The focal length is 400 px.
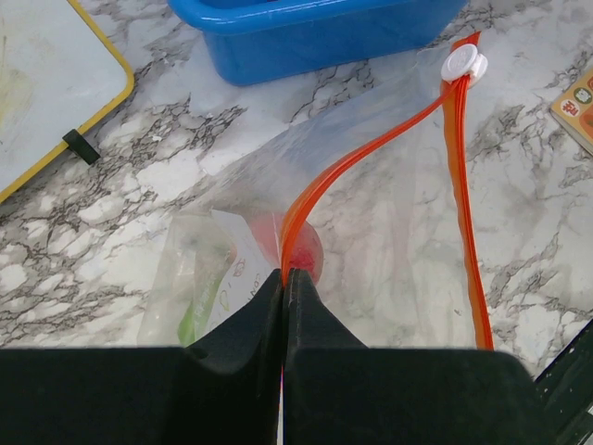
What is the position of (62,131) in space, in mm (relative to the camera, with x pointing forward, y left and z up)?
(345, 199, 77)

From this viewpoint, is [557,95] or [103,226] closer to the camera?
[103,226]

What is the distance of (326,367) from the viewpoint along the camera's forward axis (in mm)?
33

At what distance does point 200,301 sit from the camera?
34.3 centimetres

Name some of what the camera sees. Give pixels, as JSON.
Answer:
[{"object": "small clear plastic zip-top bag", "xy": [394, 231]}, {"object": "thin orange-red zipper strip", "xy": [359, 153]}, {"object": "white plastic slider", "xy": [463, 63]}]

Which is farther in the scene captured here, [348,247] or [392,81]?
[392,81]

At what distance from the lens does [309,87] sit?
41.9 cm

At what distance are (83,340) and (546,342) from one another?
1.361 ft

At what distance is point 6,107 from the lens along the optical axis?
319 mm

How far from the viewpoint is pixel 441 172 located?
0.408 m

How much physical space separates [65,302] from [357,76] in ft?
1.159

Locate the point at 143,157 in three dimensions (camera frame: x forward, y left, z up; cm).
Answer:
(38.1, 14.4, 6.1)

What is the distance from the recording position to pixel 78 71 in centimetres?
34.1

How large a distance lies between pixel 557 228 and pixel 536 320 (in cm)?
10.0

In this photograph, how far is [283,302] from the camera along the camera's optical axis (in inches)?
4.45

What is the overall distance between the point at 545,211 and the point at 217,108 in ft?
1.156

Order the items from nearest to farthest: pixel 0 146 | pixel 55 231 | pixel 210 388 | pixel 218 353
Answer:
pixel 210 388
pixel 218 353
pixel 0 146
pixel 55 231

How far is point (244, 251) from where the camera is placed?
35.9cm
